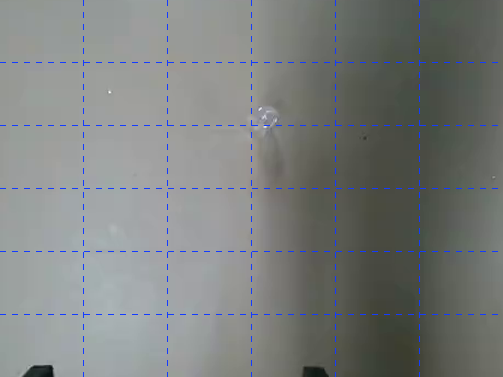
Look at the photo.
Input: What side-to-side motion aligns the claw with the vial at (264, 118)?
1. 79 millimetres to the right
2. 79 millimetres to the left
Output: 1.
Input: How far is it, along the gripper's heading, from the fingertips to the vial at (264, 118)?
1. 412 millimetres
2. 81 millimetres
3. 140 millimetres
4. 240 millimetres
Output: 1.
